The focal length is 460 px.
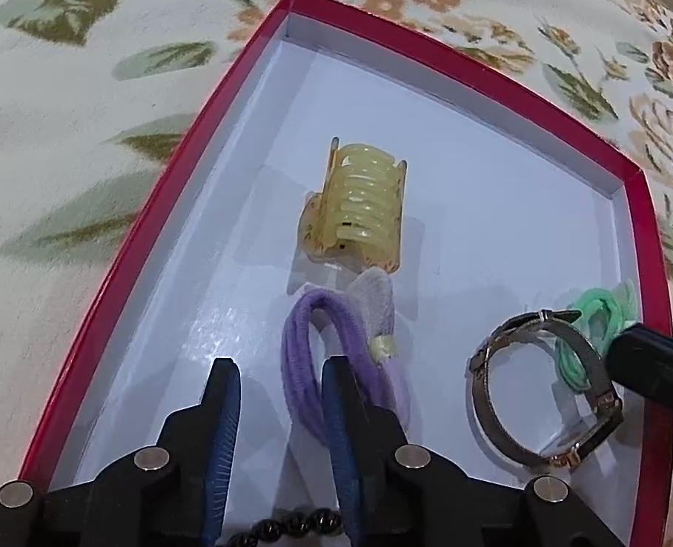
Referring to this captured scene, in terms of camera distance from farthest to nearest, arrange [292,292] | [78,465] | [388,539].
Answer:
[292,292], [78,465], [388,539]

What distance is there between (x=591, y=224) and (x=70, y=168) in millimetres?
248

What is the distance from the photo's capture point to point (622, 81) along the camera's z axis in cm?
29.1

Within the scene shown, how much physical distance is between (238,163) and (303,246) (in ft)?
0.133

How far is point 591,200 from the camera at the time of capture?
0.738 feet

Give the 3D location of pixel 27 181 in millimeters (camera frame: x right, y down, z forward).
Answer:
(-120, -36, 147)

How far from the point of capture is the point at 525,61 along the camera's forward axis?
0.262 metres

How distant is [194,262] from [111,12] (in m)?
0.170

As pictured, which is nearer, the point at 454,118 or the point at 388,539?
the point at 388,539

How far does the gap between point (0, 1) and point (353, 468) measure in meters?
0.305

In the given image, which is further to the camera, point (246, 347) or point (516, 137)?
point (516, 137)

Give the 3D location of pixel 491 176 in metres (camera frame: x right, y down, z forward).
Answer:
(0.074, -0.045, 0.204)

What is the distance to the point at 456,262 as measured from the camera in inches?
7.02

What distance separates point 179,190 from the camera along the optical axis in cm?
13.4

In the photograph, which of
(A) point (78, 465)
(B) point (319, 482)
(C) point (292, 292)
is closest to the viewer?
(A) point (78, 465)

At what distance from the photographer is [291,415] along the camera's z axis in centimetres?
13.5

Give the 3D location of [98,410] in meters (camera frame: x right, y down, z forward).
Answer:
(-0.067, 0.040, 0.114)

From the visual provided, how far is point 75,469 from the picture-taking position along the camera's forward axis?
4.12 inches

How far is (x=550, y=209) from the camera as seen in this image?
209mm

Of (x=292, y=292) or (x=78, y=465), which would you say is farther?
(x=292, y=292)

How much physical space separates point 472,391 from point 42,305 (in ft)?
0.491

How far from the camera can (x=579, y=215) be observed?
216mm

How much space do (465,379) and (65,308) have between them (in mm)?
139
